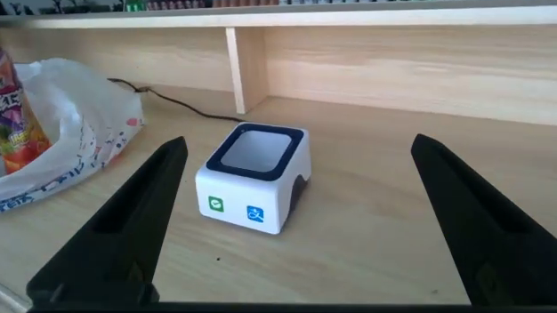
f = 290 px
What distance separates the spot at pixel (419, 272) from the camera? Give it in centimetres. A rough figure will do.
28 centimetres.
Please give distance of the spot at pixel (148, 176) from the spot at pixel (230, 21). Give it in centimetres. A rough figure will do.
41 centimetres.
Would you say the spot at pixel (230, 21) is behind the spot at pixel (213, 271), depth-wise, from the camera's view?
Yes.
The spot at pixel (208, 255) — depth? Give it in centimetres. A rough figure will do.
31 centimetres.
